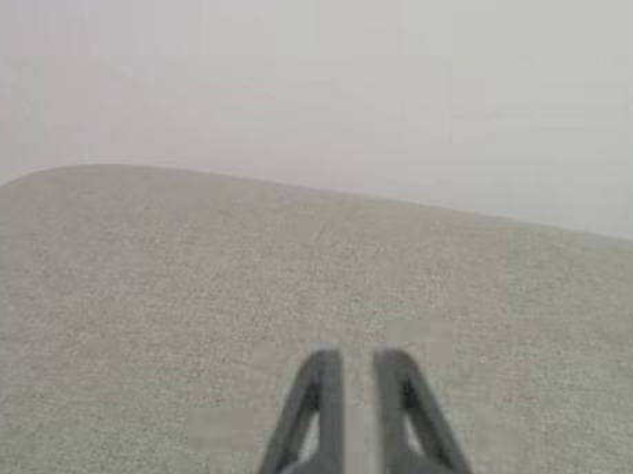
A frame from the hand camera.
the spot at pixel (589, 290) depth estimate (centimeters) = 40.8
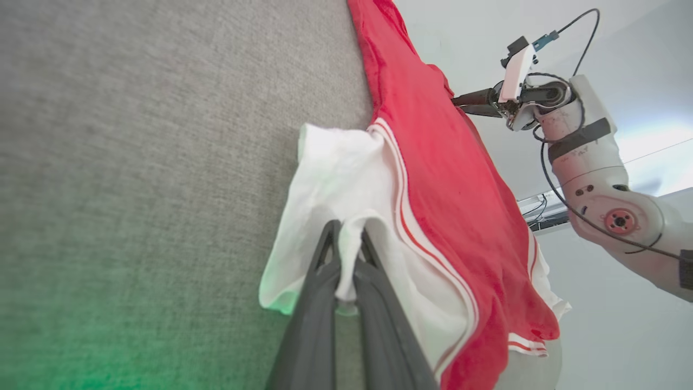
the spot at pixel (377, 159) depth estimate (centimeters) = 13.2
